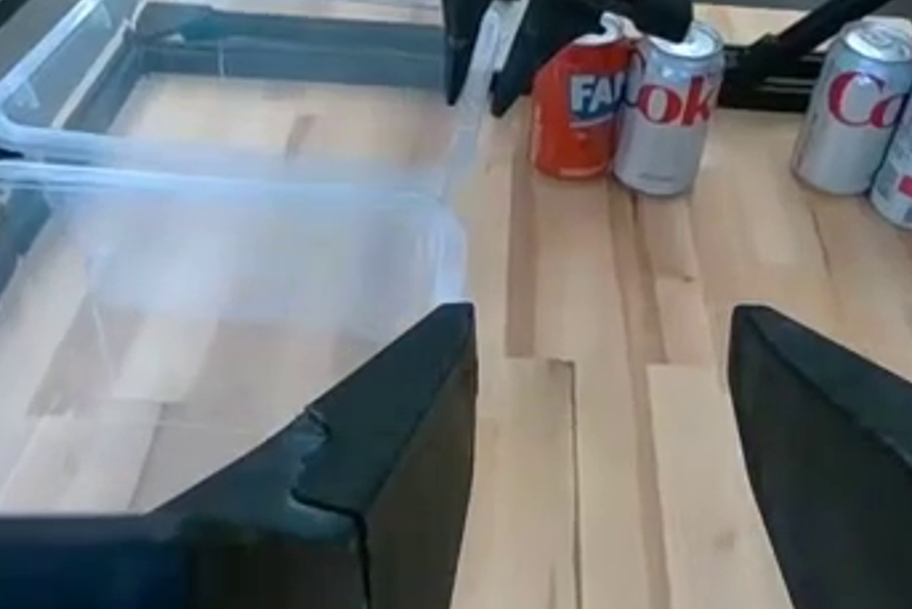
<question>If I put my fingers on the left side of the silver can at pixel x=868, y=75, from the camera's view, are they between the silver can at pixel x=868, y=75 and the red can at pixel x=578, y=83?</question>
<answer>yes</answer>
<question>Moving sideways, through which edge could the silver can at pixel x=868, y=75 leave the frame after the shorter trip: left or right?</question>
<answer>right</answer>
